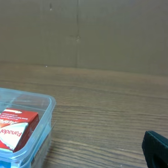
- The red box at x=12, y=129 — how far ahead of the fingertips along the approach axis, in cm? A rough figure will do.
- 12 cm
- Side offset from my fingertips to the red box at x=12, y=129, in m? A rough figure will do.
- 0.09 m to the left
